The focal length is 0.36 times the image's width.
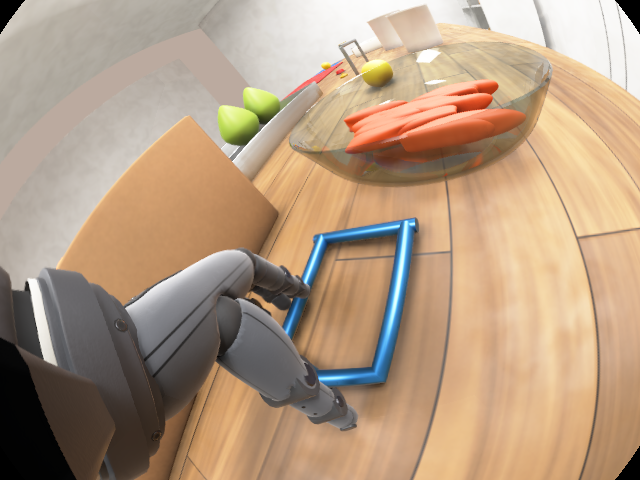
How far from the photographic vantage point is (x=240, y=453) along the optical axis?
144 mm

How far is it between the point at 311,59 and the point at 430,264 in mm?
5702

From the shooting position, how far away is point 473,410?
0.301ft

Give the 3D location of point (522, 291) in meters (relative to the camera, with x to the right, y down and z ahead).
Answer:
(0.145, 0.037, 0.116)

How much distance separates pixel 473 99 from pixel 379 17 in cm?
146.4

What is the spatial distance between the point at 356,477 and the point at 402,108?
399 millimetres

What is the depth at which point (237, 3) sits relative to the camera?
118.32 inches

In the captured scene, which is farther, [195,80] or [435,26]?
[195,80]

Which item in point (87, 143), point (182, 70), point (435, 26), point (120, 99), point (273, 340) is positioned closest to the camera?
point (273, 340)

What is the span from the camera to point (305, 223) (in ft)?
1.051

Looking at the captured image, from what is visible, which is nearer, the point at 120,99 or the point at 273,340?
the point at 273,340

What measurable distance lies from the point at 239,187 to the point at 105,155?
19.860ft

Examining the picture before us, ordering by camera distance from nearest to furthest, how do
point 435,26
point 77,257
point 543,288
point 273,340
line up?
1. point 273,340
2. point 543,288
3. point 77,257
4. point 435,26

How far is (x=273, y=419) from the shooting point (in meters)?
0.158

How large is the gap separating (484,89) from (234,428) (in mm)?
519

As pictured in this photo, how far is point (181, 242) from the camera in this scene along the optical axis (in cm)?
24.0

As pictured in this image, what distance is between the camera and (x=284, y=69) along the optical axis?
4446mm

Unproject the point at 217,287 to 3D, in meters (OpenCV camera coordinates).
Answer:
(-0.040, 0.019, 0.082)

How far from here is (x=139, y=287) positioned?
0.628 feet

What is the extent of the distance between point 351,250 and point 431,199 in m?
0.102

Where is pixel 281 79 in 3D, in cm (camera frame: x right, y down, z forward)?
(-96.0, -400.4, 469.8)

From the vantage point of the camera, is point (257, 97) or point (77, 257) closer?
point (77, 257)

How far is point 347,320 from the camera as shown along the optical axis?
0.624 feet
